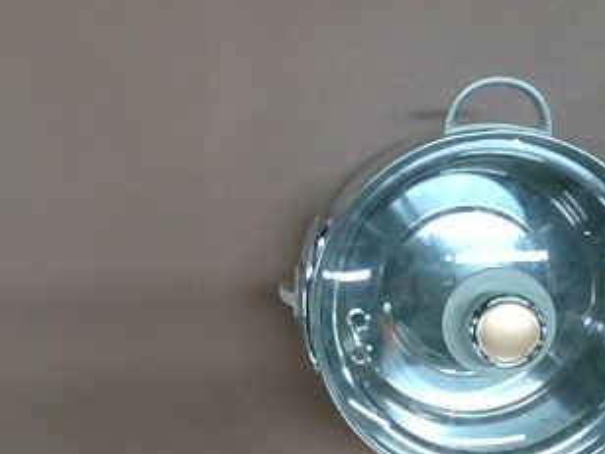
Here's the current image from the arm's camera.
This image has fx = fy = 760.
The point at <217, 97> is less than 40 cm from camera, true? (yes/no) No
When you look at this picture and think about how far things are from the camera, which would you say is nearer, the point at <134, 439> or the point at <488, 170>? The point at <488, 170>
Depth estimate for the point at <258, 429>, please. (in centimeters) 64 cm
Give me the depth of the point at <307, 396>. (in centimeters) 64 cm
